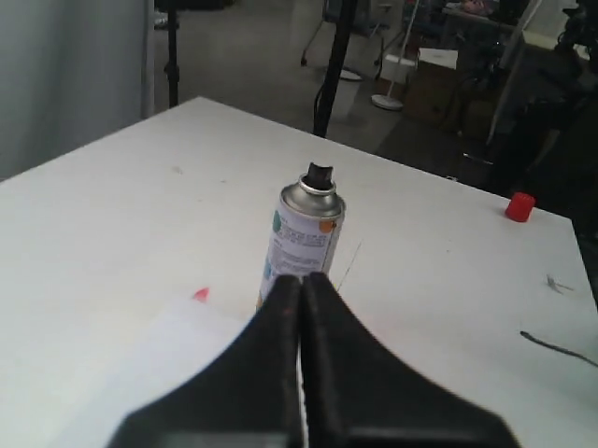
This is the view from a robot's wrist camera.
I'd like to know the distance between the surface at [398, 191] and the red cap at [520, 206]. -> about 18.6 centimetres
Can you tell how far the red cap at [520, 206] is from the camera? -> about 71.9 centimetres
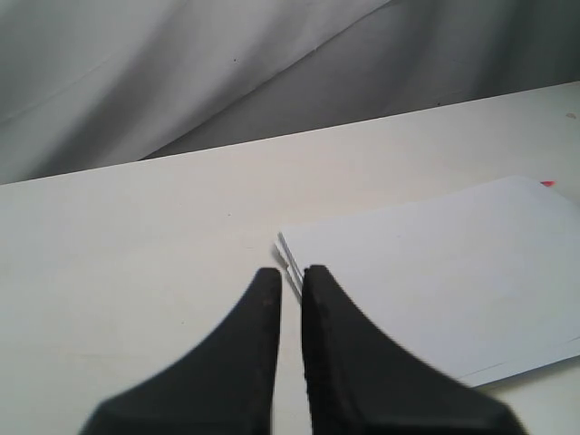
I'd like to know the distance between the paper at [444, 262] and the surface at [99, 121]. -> about 70.6 centimetres
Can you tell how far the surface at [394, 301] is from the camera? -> about 38.5 centimetres
